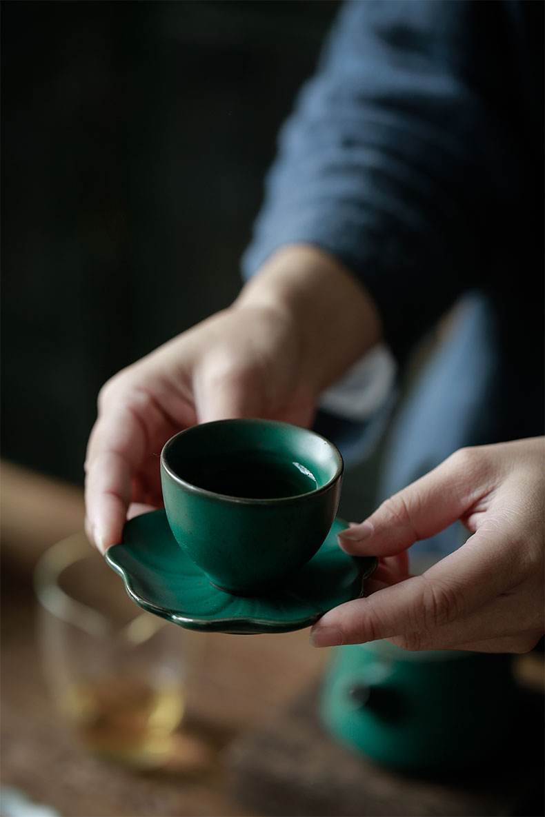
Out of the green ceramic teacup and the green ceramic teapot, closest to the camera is the green ceramic teacup.
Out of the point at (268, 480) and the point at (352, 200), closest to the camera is the point at (268, 480).
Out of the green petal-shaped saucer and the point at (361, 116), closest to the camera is the green petal-shaped saucer.
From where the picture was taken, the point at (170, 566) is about 19.0 inches away.
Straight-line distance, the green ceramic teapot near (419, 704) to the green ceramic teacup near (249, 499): 9.8 inches.
